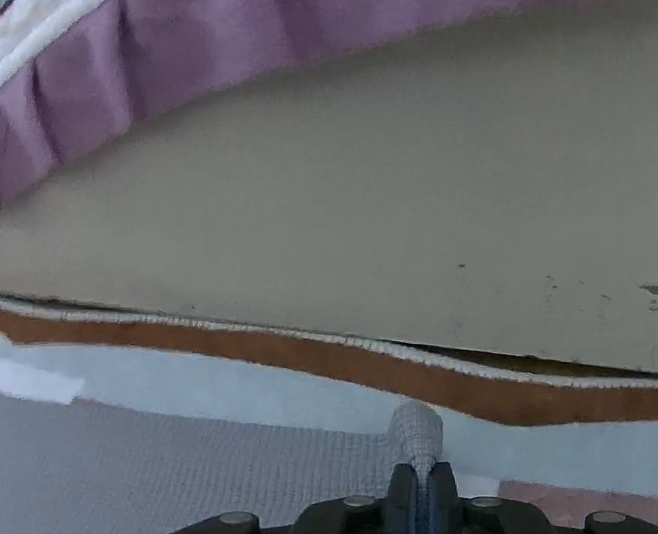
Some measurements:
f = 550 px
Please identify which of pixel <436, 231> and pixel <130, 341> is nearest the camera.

Pixel <436, 231>

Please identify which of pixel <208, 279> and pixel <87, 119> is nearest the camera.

Pixel <87, 119>

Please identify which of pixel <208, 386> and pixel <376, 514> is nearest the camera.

Pixel <376, 514>

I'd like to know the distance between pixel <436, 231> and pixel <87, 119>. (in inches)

5 inches

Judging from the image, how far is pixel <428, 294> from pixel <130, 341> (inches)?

6 inches

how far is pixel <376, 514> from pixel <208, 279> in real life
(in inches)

6 inches

